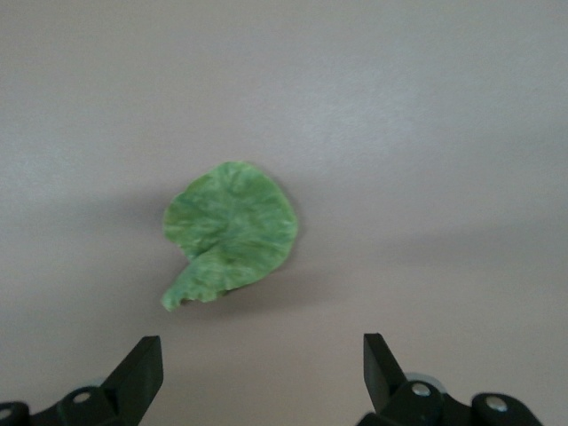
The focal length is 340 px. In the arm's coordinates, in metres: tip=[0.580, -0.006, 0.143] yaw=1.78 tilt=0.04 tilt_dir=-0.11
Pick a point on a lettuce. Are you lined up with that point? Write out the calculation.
Lettuce: pixel (232, 231)
Where the gripper would land: (273, 261)
Error right in the picture: about -0.035 m
Error up in the picture: about 0.026 m
Picture right, in the arm's axes = (cos(yaw), sin(yaw)) = (cos(1.78), sin(1.78)) = (-0.208, 0.978)
Picture up, in the arm's axes = (-sin(yaw), cos(yaw)) = (-0.978, -0.208)
Move = error right * picture right + error up * picture up = -0.035 * (-0.208, 0.978) + 0.026 * (-0.978, -0.208) = (-0.018, -0.040) m
Goal = tip + move = (0.580, -0.006) + (-0.018, -0.040) = (0.562, -0.046) m
Distance to move = sqrt((-0.018)^2 + (-0.040)^2) = 0.044 m
Lined up (within 0.02 m)? 0.044 >= 0.02, so no
